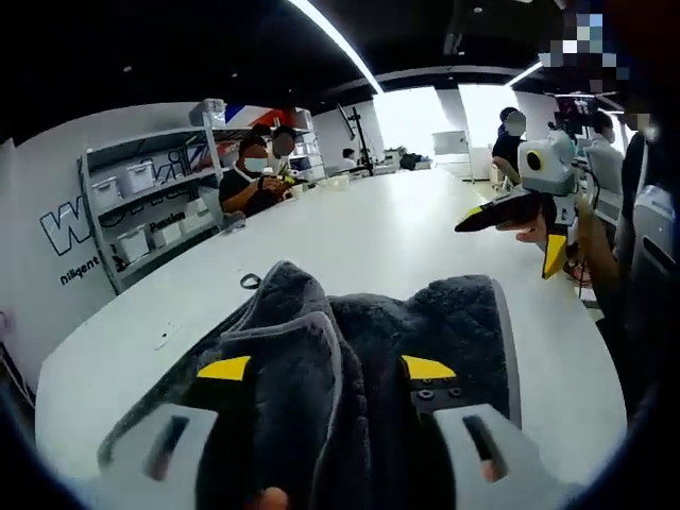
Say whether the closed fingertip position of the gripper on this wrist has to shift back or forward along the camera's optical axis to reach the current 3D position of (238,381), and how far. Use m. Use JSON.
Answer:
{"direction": "back", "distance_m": 0.041}

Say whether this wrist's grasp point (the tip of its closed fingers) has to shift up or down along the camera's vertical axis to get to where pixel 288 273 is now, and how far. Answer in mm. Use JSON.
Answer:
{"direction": "up", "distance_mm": 32}

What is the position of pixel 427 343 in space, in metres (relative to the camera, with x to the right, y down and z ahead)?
(0.069, 0.065, 0.151)

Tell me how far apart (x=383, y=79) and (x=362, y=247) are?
5.984m

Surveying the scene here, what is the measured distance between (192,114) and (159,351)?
3674 mm

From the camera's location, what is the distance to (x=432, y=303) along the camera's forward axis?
0.177 metres

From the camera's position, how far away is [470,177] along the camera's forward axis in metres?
5.100

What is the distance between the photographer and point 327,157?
5993 mm

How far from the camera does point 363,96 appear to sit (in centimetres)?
515.0

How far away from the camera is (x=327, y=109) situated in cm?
542.6

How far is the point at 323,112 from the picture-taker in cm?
549.3

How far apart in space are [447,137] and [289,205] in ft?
18.737

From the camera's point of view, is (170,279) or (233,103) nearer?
(170,279)

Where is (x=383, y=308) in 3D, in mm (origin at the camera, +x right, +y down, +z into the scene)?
(42, 46, 195)

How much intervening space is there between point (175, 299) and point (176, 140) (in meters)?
2.967

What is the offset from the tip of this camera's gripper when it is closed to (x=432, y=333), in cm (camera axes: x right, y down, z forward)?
(7.8, 0.8, 3.2)

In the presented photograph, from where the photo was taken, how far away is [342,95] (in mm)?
5228

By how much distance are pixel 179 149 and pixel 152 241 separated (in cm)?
157.1

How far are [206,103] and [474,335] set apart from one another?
3.627m

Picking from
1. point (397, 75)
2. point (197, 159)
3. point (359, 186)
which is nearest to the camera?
point (359, 186)

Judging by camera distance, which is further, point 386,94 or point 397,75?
point 386,94

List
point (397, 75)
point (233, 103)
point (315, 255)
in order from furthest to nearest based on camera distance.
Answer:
point (397, 75)
point (233, 103)
point (315, 255)

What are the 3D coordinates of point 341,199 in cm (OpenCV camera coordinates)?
(2.8, -27.8, 104.6)

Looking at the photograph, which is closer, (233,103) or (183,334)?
(183,334)

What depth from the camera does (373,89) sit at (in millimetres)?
4899

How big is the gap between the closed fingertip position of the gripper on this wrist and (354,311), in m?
0.085

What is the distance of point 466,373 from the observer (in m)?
0.113
